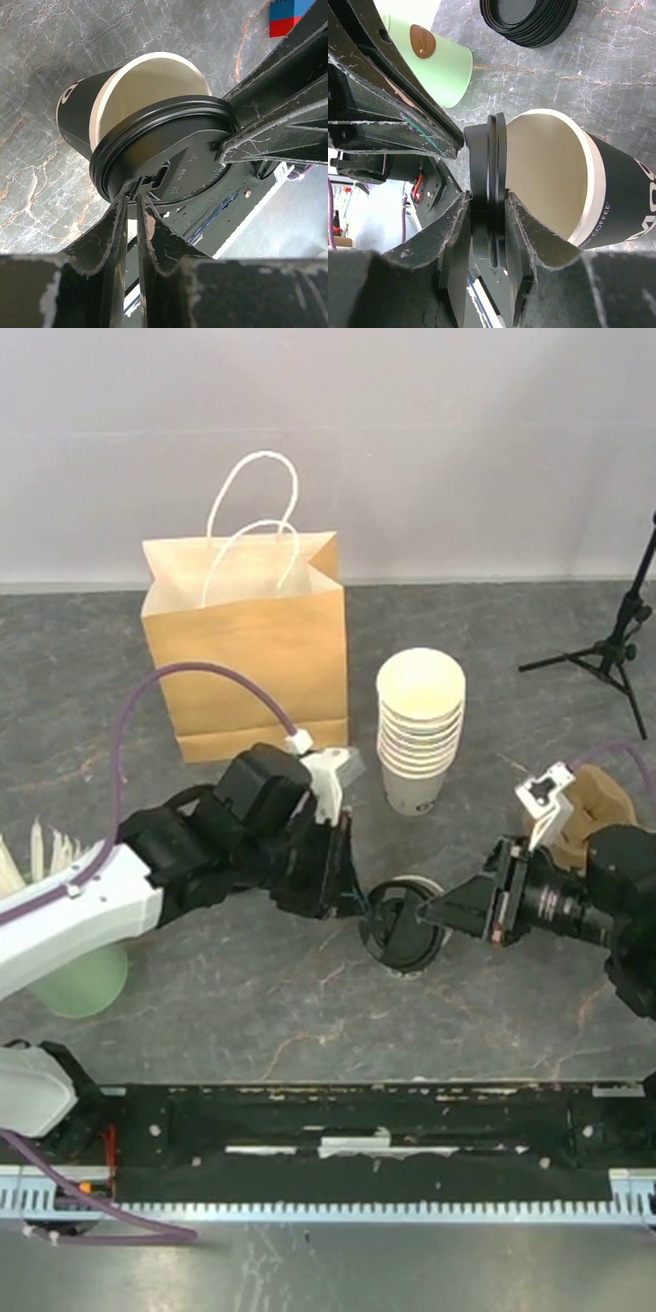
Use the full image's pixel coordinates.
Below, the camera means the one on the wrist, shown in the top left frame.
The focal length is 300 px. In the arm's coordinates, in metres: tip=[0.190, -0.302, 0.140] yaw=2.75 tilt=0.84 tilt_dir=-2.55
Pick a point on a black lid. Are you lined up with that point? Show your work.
Black lid: pixel (169, 165)
Where the gripper would land if lowered vertically: (53, 159)
Offset right in the picture ≈ 0.019 m
Offset up in the picture ≈ 0.017 m, ignoring height (the point only appears below the landing spot because of the viewpoint)
Picture right, in the arm's axes = (cos(yaw), sin(yaw)) = (cos(2.75), sin(2.75)) = (-0.924, 0.382)
Picture up, in the arm's axes = (-sin(yaw), cos(yaw)) = (-0.382, -0.924)
Move = offset right · picture right + offset up · picture up = 0.019 · (-0.924, 0.382) + 0.017 · (-0.382, -0.924) = (-0.024, -0.008) m
Target = tip + move = (0.190, -0.302) + (-0.024, -0.008) = (0.166, -0.310) m
Length of the move = √((-0.024)² + (-0.008)²) = 0.025 m
Lined up (within 0.02 m)? 0.025 ≥ 0.02, so no
